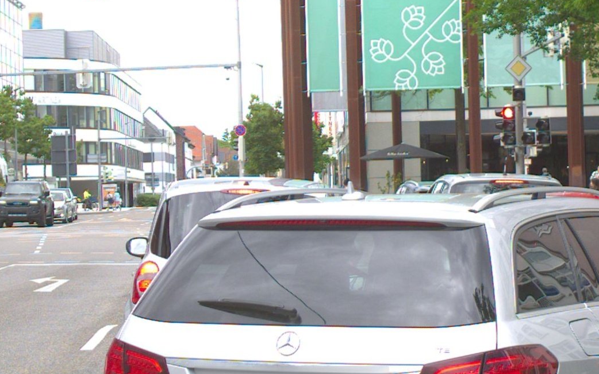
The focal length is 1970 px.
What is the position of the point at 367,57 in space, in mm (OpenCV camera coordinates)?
(2432, -4642, 71164)

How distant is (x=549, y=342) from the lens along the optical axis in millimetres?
6652

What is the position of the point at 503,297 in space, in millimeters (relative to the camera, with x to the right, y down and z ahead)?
(691, 373, 6657)

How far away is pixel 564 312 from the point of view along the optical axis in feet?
22.4

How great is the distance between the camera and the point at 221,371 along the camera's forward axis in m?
6.84

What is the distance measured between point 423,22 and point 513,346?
6530cm

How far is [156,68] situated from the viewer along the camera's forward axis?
71686 mm

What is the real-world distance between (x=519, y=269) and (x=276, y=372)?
906 millimetres

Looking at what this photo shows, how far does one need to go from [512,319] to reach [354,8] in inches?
2564

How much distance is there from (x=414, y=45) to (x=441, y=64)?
3.90 feet

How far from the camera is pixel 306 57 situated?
77.2 meters

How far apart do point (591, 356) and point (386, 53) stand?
212 ft

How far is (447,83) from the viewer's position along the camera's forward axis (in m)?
71.4

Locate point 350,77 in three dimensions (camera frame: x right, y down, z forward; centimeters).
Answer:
(183, -393, 7134)

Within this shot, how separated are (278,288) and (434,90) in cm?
7250

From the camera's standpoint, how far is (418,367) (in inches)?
258

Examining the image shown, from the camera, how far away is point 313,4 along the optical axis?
234ft

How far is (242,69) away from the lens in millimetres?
71662
